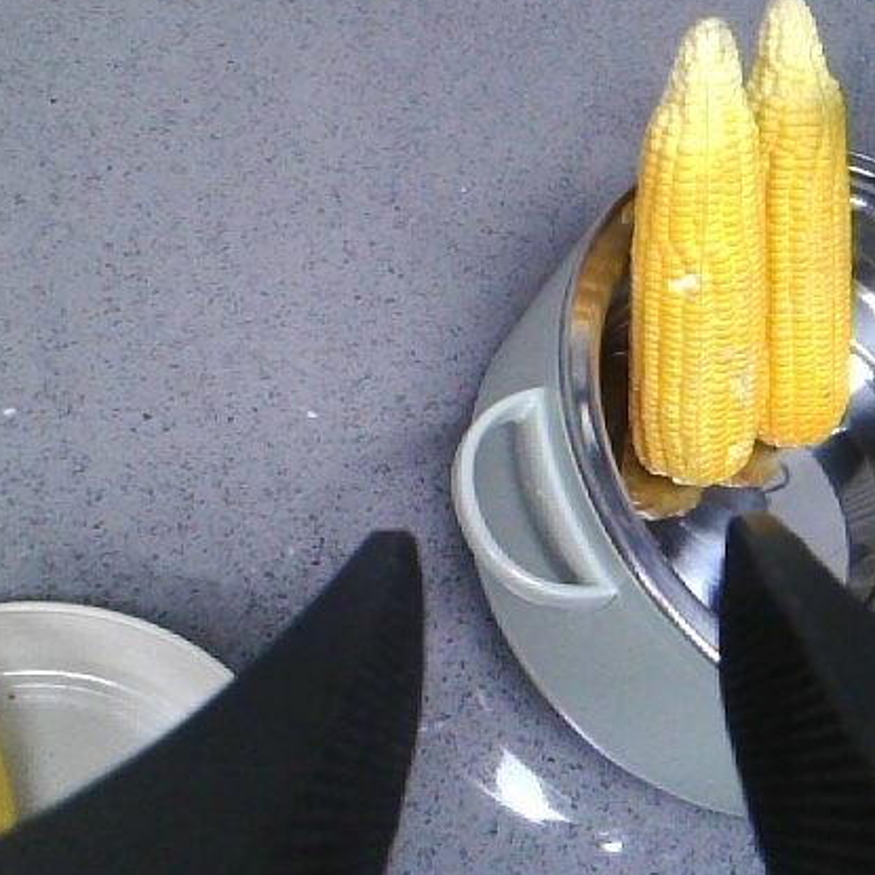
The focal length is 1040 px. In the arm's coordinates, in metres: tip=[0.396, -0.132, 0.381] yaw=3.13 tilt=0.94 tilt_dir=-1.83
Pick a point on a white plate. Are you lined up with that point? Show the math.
White plate: pixel (85, 682)
Where the gripper would land if lowered straight down: (276, 826)
Offset right in the image ≈ -0.069 m
Offset up in the image ≈ 0.041 m
Image right, in the arm's axes = (cos(yaw), sin(yaw)) = (cos(3.13), sin(3.13)) = (-1.000, 0.012)
Image up, in the arm's axes = (-sin(yaw), cos(yaw)) = (-0.012, -1.000)
Move = offset right · image right + offset up · image up = -0.069 · (-1.000, 0.012) + 0.041 · (-0.012, -1.000) = (0.069, -0.042) m
Goal = tip + move = (0.396, -0.132) + (0.069, -0.042) = (0.465, -0.174) m
Length of the move = √(0.069² + (-0.042)²) = 0.081 m
Lined up (within 0.02 m)? 0.081 ≥ 0.02, so no
